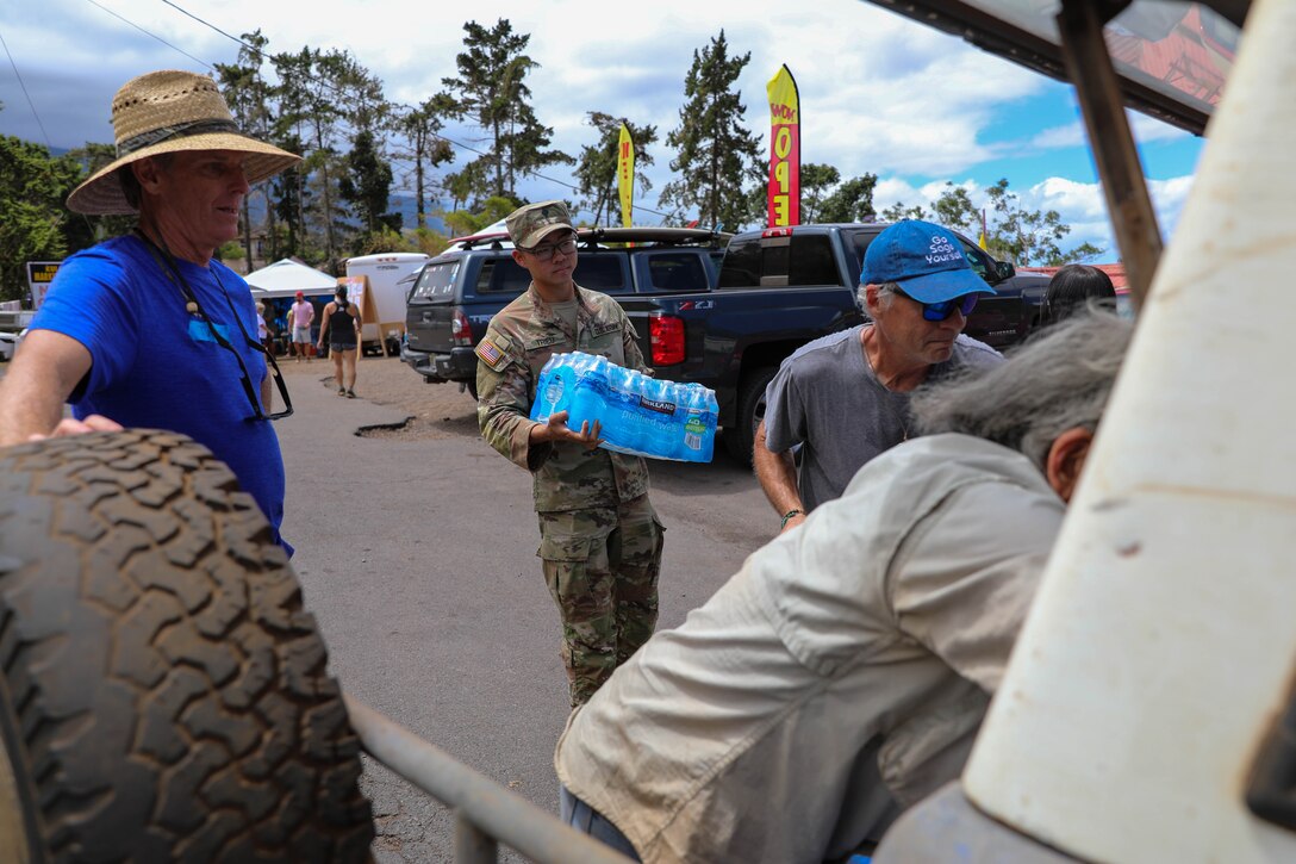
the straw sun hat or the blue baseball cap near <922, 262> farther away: The blue baseball cap.
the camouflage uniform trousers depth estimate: 3.28 meters.
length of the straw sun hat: 0.42 meters.
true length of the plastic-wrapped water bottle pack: 0.42 meters.
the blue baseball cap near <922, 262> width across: 0.15 meters.
